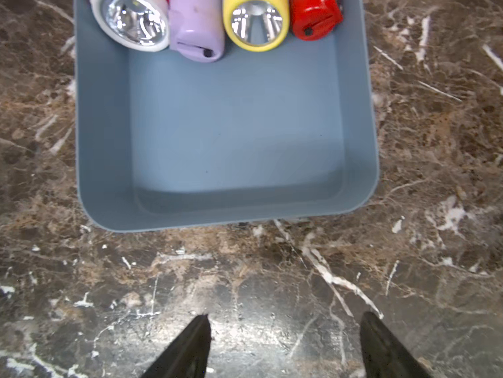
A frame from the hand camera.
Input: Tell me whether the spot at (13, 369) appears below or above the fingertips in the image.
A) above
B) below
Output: B)
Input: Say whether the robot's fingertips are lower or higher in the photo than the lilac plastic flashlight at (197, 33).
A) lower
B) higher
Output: A)
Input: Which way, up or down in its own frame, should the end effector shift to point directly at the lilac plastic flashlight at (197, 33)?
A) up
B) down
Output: A)
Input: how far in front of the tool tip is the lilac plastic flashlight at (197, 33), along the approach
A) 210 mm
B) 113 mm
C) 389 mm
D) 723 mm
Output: B)
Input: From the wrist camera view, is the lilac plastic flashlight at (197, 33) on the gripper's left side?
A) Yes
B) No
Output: A)
